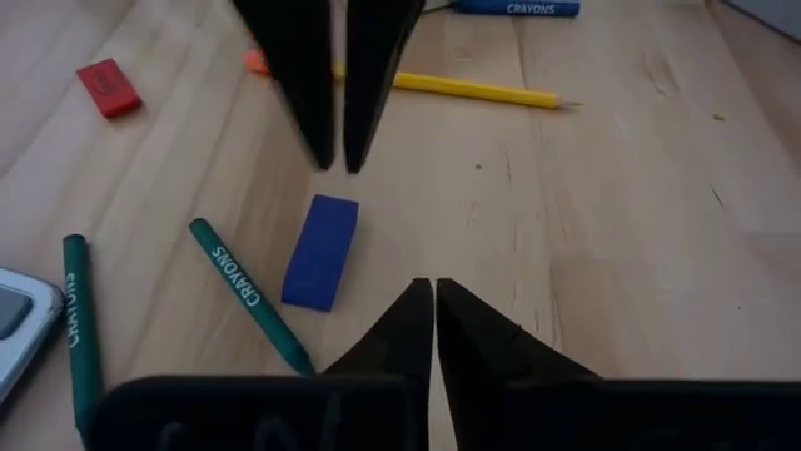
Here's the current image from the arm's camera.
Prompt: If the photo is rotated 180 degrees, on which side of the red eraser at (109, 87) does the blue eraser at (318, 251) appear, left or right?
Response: left

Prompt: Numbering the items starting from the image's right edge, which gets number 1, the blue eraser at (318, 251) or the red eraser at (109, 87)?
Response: the blue eraser

